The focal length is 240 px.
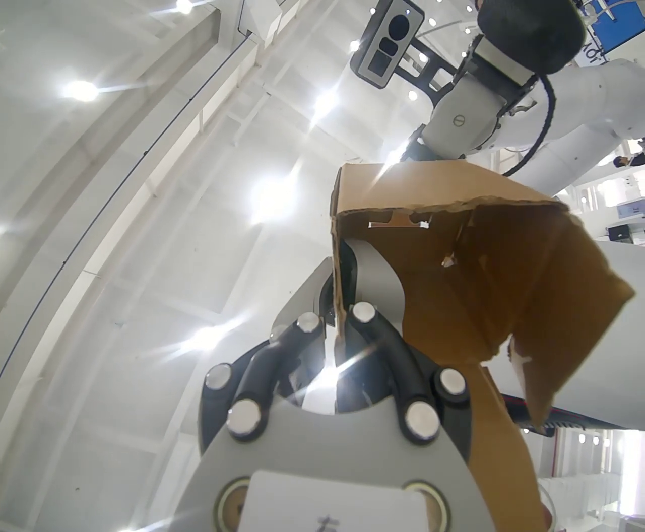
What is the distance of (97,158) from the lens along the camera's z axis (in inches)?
111.07

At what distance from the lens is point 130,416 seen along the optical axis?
3178 mm

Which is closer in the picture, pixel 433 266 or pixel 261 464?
pixel 261 464

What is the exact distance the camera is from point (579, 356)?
0.09 m

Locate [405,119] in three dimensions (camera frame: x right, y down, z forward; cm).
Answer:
(134.7, -257.2, 454.2)

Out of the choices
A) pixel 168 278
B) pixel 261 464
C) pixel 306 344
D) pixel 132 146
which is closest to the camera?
pixel 261 464

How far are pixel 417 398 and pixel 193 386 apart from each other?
15.330 ft

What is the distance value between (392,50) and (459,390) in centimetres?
25.8

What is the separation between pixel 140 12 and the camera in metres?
2.90

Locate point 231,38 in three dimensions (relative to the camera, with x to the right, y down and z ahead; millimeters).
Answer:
(-1772, -3709, 3845)

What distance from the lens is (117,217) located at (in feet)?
9.37

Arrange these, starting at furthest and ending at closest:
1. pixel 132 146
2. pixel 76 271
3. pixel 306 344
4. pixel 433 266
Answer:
pixel 132 146
pixel 76 271
pixel 433 266
pixel 306 344

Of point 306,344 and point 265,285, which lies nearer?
point 306,344

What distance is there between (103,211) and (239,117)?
251.7 centimetres

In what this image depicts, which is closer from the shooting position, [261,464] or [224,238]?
[261,464]

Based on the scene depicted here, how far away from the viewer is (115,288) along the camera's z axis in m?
3.36

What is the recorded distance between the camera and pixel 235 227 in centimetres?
388.4

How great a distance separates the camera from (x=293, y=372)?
0.251 ft

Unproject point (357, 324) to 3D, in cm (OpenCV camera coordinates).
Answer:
(0.8, 2.3, 8.2)

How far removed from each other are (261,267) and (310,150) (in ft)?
7.09

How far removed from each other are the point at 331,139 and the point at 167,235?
3.17 metres

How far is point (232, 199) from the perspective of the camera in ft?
12.79

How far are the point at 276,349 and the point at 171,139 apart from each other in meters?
4.28
